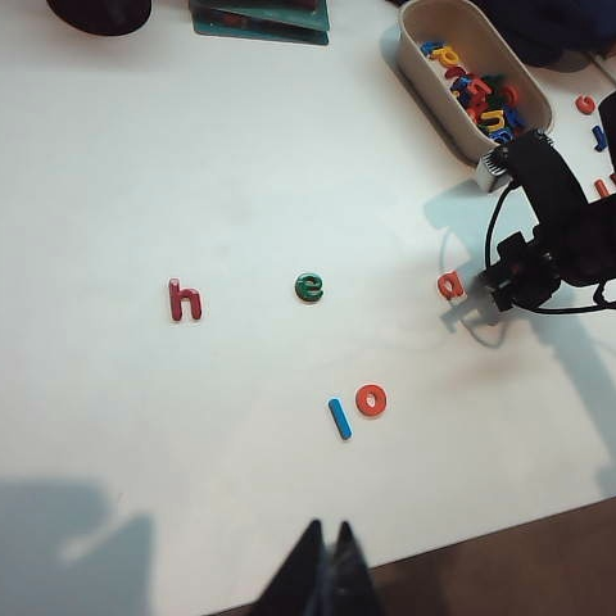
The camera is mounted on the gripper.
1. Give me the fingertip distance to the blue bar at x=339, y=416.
approximately 13.8 in
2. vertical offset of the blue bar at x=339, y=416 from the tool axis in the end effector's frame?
8.1 in down
